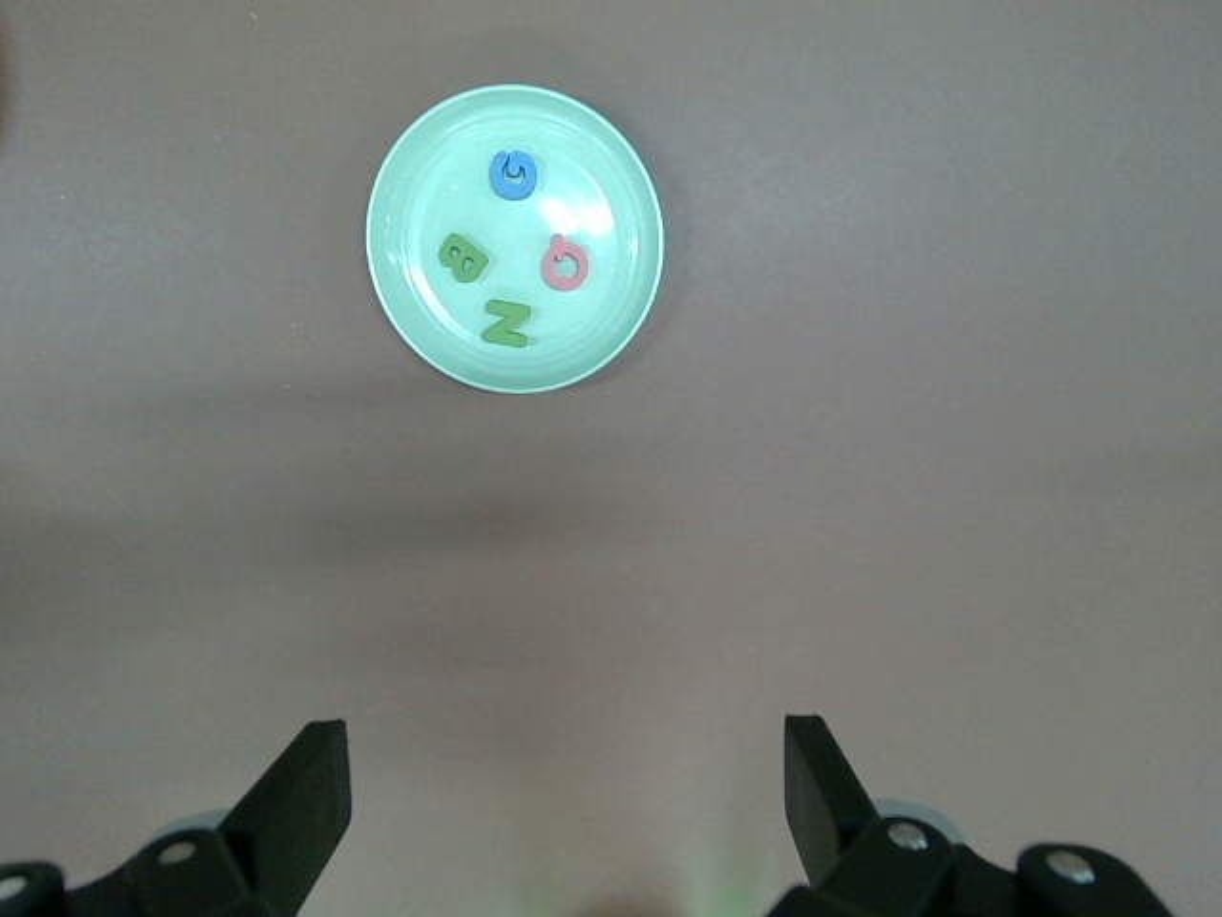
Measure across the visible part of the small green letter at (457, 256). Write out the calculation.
Physical span ≈ 3.2 cm
Endpoints: (443, 244), (480, 274)
Span in the image = sqrt((480 - 443)^2 + (274 - 244)^2) = 48 px
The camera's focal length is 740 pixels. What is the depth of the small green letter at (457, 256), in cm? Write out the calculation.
Depth = focal length * physical span / span in the image = 740 * 3.2 / 48 = 49.3 cm
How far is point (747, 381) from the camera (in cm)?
53.5
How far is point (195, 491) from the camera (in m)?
0.56
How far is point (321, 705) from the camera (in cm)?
59.9
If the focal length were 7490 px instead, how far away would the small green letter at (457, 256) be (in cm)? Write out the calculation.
Depth = focal length * physical span / span in the image = 7490 * 3.2 / 48 = 499.3 cm
